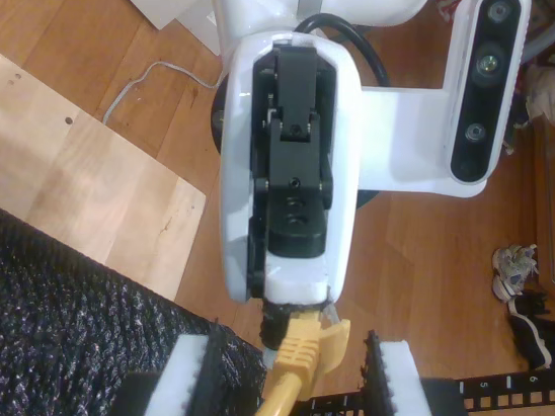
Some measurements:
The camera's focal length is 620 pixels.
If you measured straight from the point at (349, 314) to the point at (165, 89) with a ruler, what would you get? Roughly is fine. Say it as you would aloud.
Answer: ninety-four centimetres
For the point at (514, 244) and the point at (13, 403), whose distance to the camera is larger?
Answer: the point at (514, 244)
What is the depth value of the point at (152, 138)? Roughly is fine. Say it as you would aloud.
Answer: one hundred seventy-six centimetres
